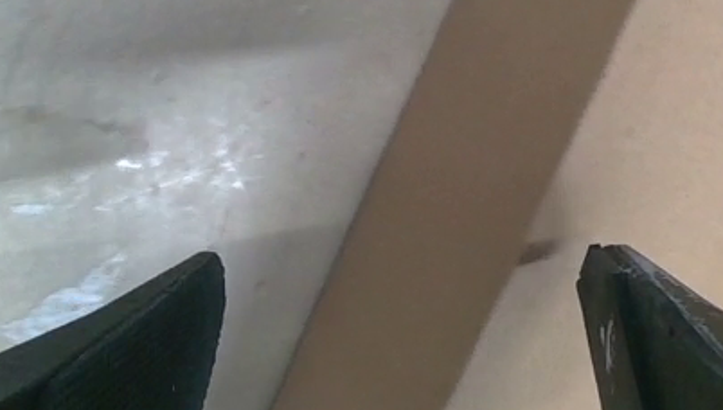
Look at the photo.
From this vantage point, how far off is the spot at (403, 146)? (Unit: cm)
about 19.6 cm
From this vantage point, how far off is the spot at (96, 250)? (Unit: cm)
about 18.4 cm
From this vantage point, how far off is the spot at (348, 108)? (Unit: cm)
about 19.4 cm
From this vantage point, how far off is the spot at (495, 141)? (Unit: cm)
about 16.5 cm
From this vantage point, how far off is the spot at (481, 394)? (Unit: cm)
about 16.2 cm
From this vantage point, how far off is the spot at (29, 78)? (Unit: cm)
about 16.2 cm
